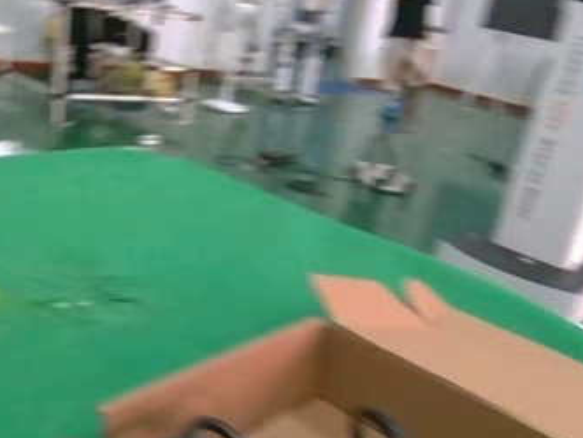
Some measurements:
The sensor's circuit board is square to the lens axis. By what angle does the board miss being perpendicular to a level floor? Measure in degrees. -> approximately 17 deg
